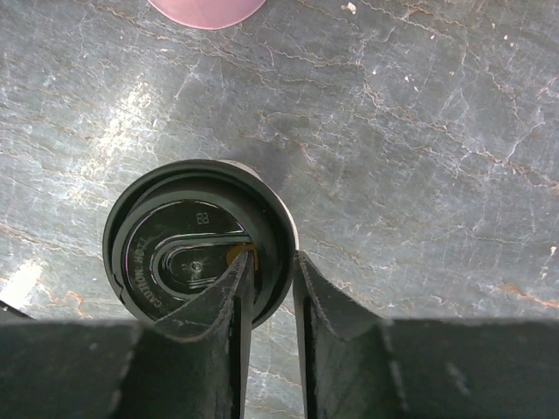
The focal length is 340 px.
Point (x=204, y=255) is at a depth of 0.149 meters.
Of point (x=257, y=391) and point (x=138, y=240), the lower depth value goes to point (x=138, y=240).
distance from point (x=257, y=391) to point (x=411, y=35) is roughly 0.329 meters
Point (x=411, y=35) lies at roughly 0.245 meters from the camera.
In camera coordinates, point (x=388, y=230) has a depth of 0.285 meters.
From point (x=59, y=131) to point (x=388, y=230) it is 0.266 meters.
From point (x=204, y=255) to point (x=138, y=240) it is 0.029 meters.
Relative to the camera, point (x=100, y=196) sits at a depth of 0.264 meters.
